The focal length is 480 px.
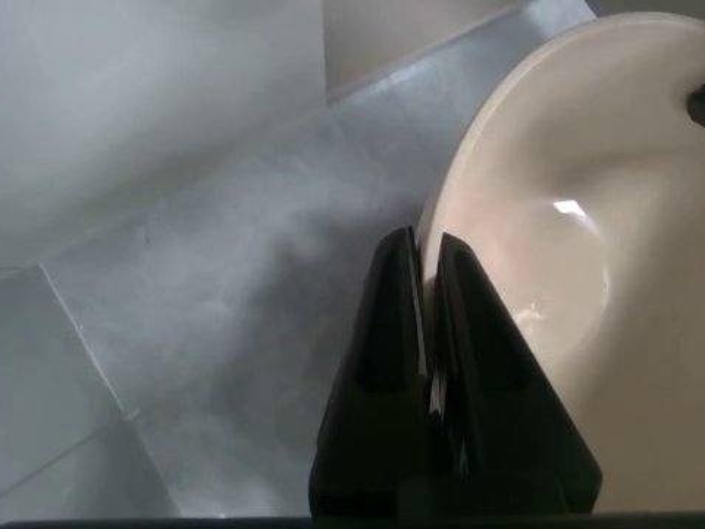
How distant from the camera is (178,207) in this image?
64.8 cm

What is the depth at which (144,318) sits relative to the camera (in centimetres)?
65.3

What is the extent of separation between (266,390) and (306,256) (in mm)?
193

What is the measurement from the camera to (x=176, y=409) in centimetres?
66.3

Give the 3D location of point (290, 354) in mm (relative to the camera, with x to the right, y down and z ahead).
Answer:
(-85, 125, 672)

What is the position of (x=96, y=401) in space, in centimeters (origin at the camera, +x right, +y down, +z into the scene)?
(-32.4, 17.4, 62.8)

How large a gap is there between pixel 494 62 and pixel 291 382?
53.4 centimetres

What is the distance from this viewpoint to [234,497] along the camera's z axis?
677 mm

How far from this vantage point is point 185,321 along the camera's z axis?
2.160 feet

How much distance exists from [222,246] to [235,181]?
0.088m

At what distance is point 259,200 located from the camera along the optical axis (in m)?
0.655

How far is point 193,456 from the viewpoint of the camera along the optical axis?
0.669 m

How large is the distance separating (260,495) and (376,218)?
422 millimetres

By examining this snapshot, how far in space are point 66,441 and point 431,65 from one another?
0.644 m

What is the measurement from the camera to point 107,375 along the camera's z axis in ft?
2.154

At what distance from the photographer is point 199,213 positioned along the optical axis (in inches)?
25.60

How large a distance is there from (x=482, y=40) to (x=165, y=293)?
22.01 inches

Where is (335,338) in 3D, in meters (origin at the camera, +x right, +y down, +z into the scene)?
(-0.022, 0.104, 0.676)
